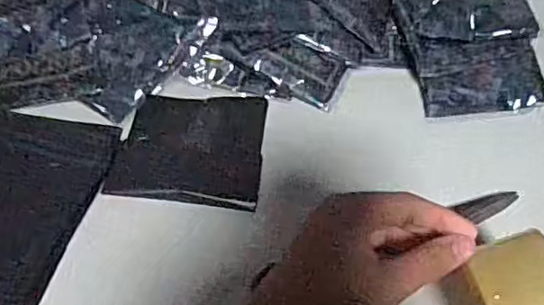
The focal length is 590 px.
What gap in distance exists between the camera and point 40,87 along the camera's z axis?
60.6 centimetres

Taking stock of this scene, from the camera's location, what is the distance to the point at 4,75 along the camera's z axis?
24.10 inches

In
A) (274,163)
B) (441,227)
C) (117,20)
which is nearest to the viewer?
(441,227)

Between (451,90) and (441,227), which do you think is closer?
(441,227)

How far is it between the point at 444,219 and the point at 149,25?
0.39m

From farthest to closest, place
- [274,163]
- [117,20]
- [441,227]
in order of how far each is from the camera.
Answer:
[117,20] → [274,163] → [441,227]

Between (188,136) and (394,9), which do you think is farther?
(394,9)

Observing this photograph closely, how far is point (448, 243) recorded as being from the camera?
33.3cm

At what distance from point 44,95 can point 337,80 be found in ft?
1.00

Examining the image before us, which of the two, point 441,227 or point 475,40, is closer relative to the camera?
point 441,227

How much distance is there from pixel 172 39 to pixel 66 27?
0.12m

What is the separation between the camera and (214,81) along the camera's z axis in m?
0.62

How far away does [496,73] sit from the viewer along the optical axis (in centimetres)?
60.1

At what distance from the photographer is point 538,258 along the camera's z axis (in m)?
0.34

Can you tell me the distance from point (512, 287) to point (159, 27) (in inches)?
17.17

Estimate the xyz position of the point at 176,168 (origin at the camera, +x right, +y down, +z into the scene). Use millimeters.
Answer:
(-90, 15, 555)

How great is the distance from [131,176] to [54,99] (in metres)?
0.13

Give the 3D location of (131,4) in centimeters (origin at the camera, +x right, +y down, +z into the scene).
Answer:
(-14.8, -15.7, 62.5)

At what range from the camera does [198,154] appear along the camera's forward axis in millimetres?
565

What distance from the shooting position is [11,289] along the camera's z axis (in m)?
0.46

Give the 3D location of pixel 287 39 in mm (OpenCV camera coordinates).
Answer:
(16, -118, 611)

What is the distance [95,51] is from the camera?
2.030 ft

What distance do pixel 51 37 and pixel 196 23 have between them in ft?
0.51
